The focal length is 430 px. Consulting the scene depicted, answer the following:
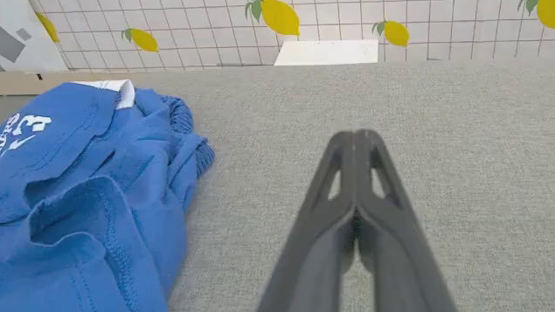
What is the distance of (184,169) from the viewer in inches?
12.21

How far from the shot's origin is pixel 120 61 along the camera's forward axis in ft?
3.680

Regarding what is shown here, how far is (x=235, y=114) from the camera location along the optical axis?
400 mm

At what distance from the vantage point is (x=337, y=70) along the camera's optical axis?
1.441 ft

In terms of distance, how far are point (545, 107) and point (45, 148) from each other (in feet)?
1.297

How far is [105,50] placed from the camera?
1105 mm

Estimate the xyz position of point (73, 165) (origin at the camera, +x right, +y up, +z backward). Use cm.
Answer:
(-15.0, -0.6, -34.1)

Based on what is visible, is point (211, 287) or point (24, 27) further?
point (24, 27)

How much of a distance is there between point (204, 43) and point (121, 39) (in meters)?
0.209

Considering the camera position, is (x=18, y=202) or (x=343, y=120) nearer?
(x=18, y=202)

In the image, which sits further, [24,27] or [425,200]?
[24,27]

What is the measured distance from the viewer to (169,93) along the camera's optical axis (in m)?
0.467

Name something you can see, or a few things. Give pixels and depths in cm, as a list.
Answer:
- gathered waistband [185,121]: 37.7 cm

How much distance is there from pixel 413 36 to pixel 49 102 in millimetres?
751

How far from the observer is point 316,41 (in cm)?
95.8

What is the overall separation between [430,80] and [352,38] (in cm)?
58.0

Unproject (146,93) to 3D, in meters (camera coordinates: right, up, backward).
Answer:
(-0.110, 0.054, -0.375)

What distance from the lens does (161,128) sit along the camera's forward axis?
12.98 inches
